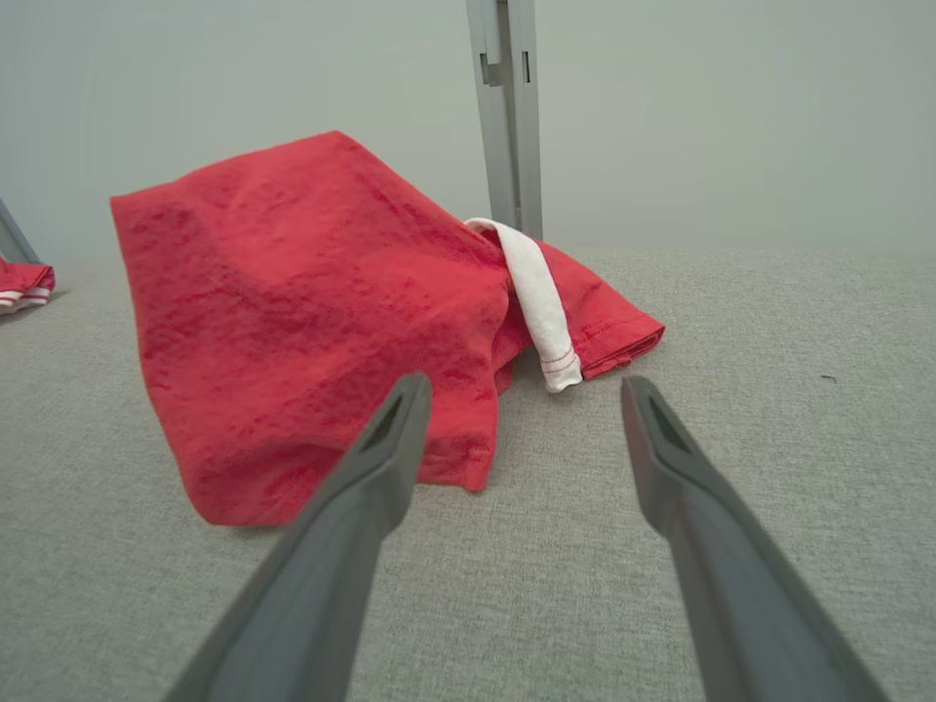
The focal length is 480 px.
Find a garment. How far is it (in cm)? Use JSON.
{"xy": [302, 312], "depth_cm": 17.7}
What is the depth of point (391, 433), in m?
0.087
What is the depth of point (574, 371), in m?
0.242
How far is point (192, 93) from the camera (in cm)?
70.6
